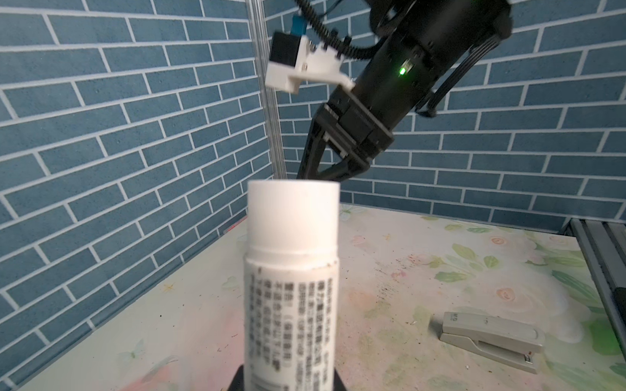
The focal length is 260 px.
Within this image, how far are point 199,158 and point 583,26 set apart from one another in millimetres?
739

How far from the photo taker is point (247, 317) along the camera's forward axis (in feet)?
0.200

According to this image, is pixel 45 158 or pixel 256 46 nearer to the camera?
pixel 45 158

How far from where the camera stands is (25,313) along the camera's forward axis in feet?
1.144

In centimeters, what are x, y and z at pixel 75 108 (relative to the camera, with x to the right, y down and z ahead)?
(-39.7, -13.6, 40.2)

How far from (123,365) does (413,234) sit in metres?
0.601

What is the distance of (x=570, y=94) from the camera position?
532 millimetres

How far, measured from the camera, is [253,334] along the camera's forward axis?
0.059 metres

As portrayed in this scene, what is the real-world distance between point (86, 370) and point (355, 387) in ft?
1.371

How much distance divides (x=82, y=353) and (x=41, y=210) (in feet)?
0.767

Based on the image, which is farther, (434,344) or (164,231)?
(164,231)

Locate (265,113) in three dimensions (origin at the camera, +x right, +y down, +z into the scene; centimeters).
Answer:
(-15.4, -23.4, 81.8)

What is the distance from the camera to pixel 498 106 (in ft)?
1.907

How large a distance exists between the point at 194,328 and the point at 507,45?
0.738m

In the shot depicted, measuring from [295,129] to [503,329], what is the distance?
66.9 centimetres

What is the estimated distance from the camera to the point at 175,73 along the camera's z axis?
0.552 m

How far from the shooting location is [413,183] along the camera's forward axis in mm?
717

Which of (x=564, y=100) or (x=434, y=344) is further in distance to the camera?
(x=564, y=100)

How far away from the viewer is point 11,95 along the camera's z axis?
33.7 centimetres

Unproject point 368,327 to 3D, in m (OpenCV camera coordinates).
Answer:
(0.083, 0.192, 0.388)

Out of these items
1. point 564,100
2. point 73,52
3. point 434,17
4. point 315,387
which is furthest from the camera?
point 564,100

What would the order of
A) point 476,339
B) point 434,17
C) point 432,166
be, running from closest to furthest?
point 434,17
point 476,339
point 432,166

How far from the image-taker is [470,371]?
326mm
